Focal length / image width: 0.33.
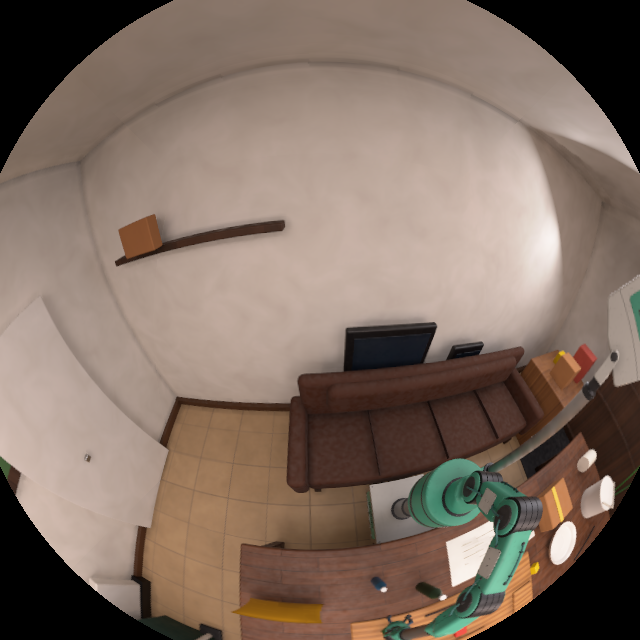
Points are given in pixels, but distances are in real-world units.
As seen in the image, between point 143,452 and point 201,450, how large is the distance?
684 mm

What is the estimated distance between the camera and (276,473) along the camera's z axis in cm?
167.6

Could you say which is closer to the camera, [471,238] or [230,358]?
[471,238]

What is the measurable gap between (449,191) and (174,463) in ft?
11.642

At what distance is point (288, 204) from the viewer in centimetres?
110.5

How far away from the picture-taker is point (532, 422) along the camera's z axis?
1.240 metres

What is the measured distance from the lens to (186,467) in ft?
5.242

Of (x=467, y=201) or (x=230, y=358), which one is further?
(x=230, y=358)

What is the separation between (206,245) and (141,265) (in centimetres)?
67.0

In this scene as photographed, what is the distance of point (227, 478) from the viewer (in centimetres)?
158.0

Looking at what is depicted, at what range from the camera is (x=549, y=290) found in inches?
57.46

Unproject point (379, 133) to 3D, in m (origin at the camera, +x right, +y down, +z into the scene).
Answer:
(0.339, -1.063, 0.844)

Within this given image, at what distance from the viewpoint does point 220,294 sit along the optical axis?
1437 mm

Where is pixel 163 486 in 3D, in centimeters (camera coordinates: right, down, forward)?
(-170.7, 181.6, 134.0)

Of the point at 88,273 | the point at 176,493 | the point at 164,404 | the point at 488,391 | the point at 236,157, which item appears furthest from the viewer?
the point at 164,404

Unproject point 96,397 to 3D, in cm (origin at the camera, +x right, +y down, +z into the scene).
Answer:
(-182.6, 63.3, 94.6)

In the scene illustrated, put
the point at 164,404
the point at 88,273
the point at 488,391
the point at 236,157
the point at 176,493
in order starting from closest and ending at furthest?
the point at 236,157
the point at 88,273
the point at 176,493
the point at 488,391
the point at 164,404

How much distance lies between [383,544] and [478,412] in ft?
5.271

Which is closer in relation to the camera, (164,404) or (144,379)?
(144,379)

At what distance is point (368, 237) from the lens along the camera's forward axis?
124.0cm

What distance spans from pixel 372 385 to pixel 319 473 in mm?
826

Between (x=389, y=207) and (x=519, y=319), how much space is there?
210.2cm

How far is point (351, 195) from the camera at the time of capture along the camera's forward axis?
1083 mm
